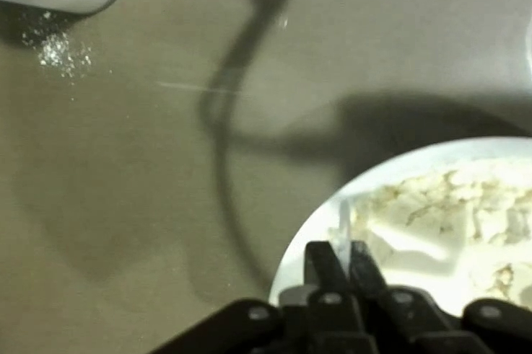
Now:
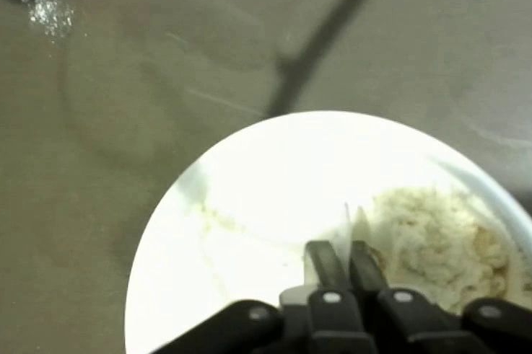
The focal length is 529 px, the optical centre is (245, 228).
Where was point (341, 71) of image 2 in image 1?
[414, 74]
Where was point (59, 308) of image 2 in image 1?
[137, 352]
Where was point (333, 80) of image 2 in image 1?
[407, 85]
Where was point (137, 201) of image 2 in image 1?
[205, 234]
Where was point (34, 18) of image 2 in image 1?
[44, 61]
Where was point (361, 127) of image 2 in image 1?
[506, 150]
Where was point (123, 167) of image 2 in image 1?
[182, 202]
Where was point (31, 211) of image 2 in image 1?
[83, 260]
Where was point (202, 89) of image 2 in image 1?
[259, 112]
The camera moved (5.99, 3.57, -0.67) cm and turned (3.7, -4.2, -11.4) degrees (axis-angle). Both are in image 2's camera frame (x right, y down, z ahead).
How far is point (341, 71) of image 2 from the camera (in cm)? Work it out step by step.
Match in image 1: (414, 74)
Lens distortion: small
Corrected for the turn = (414, 74) rotated by (-3.7, 4.2, 11.4) degrees = (479, 147)
Shift in x = 479 − 341 = 138 px
Pixels from centre = 479 − 245 = 234 px
Depth = (focal length × move right − pixels from centre × move ahead) ÷ shift = (529 × 5.99 − 234 × (-0.67)) ÷ 138 = (3168.71 − (-156.78)) ÷ 138 = 3325.49 ÷ 138 = 24.1 cm
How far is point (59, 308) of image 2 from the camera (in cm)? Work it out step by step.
Match in image 1: (137, 352)
Lens distortion: small
Corrected for the turn = (137, 352) rotated by (-3.7, 4.2, 11.4) degrees = (150, 366)
Shift in x = 150 − 59 = 91 px
Pixels from centre = 150 − 245 = -95 px
Depth = (focal length × move right − pixels from centre × move ahead) ÷ shift = (529 × 5.99 − (-95) × (-0.67)) ÷ 91 = (3168.71 − 63.65) ÷ 91 = 3105.06 ÷ 91 = 34.1 cm
